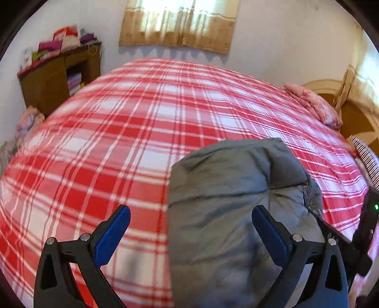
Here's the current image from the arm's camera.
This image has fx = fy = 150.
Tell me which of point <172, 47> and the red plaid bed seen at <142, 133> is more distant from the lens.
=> Point <172, 47>.
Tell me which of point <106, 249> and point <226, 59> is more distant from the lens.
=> Point <226, 59>.
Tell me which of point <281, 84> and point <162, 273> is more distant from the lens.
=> Point <281, 84>.
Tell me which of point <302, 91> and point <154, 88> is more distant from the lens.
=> Point <302, 91>.
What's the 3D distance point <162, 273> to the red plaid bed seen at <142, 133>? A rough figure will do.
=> 24 cm.
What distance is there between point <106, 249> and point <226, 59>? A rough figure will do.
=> 226 cm.
